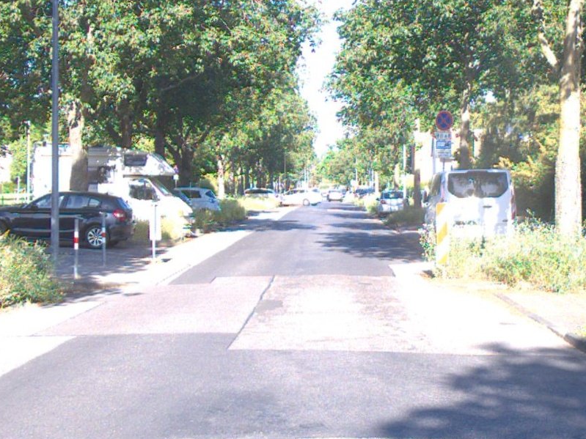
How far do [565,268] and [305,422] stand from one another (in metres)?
11.5

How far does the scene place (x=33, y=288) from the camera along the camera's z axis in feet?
57.3

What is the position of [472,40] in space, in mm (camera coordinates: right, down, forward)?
(5432, -5139, 35457)

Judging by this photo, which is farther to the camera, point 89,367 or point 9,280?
point 9,280

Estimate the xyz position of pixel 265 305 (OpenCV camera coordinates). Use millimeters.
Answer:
(-379, 1125, 16249)

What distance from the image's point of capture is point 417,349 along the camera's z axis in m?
11.7

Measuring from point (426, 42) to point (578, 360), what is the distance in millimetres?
28533

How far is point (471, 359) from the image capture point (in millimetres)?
11181

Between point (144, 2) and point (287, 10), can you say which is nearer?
point (287, 10)

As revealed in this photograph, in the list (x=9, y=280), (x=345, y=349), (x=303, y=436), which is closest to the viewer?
(x=303, y=436)

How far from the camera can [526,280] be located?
18.9m

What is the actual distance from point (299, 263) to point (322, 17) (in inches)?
485

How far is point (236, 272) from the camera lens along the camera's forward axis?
73.6ft

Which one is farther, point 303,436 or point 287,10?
point 287,10

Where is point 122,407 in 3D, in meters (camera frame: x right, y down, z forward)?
(-1.22, 1.28, 8.59)

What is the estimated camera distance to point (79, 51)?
1285 inches

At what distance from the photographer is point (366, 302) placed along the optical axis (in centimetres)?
1675

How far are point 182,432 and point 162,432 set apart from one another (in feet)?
0.47

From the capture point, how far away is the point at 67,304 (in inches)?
676

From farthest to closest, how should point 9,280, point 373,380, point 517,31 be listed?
point 517,31 → point 9,280 → point 373,380

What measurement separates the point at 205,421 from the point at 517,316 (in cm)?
801

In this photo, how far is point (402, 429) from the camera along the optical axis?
767cm

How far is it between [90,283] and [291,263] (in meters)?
5.58
